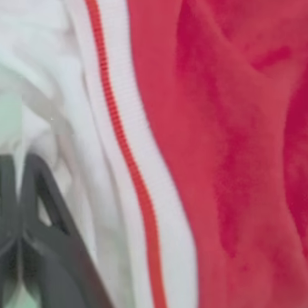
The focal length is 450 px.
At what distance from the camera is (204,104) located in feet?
0.43

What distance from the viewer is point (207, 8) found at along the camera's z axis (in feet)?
0.44

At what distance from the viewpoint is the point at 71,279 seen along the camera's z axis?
0.07m

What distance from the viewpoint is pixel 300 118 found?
147 mm

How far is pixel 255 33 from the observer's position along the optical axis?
0.453 ft
